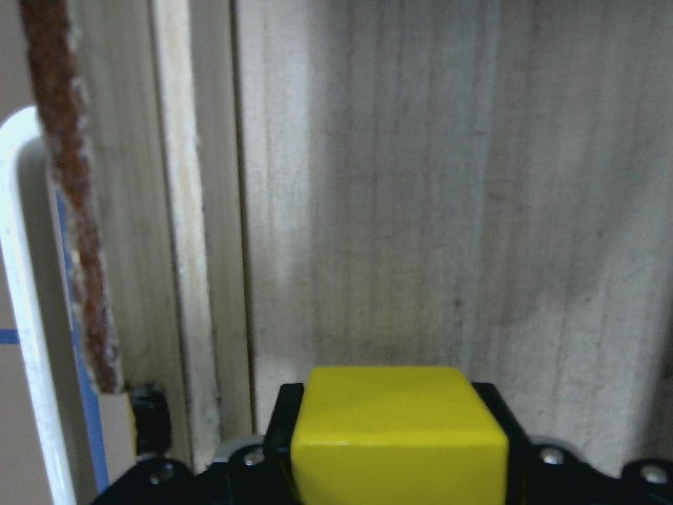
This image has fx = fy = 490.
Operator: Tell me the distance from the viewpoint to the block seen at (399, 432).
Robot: 4.3 in
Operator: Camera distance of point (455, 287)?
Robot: 6.4 in
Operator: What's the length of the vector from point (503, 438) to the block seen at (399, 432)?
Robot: 0.9 in
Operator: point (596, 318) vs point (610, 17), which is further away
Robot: Point (596, 318)
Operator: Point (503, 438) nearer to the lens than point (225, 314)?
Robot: Yes
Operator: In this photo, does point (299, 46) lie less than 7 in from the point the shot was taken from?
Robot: Yes
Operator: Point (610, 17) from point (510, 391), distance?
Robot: 4.7 in
